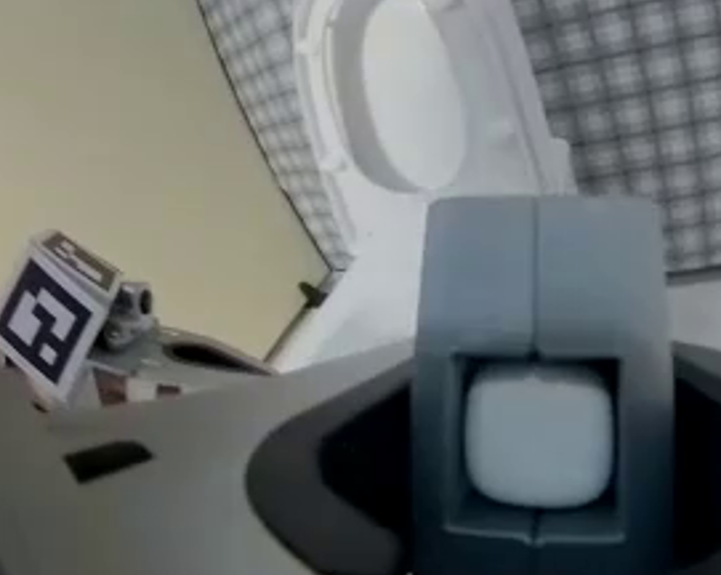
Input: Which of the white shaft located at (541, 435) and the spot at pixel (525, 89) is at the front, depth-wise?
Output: The white shaft located at (541, 435) is in front.
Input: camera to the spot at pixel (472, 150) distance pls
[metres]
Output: Approximately 0.500 m.
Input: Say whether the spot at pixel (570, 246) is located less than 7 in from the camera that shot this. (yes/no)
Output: yes
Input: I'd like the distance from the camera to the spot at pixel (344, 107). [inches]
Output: The depth is 24.1 in.
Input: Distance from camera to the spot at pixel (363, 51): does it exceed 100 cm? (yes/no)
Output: no
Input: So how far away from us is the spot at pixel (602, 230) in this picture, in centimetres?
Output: About 7.1 cm.
